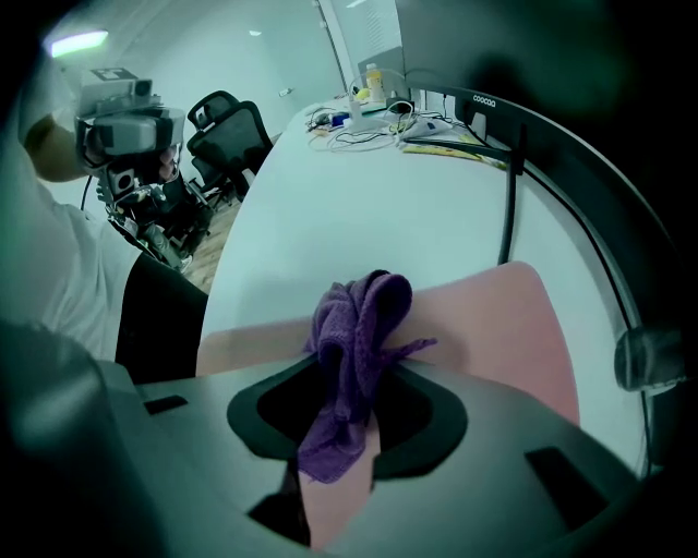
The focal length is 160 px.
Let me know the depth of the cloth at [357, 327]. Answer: ~9.1 centimetres.
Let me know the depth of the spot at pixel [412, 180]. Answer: ~21.9 centimetres.
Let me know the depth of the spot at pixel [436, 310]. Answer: ~12.8 centimetres.
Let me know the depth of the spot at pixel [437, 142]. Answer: ~24.1 centimetres.
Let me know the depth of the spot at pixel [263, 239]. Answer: ~23.2 centimetres.
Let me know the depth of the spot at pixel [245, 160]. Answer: ~80.6 centimetres.
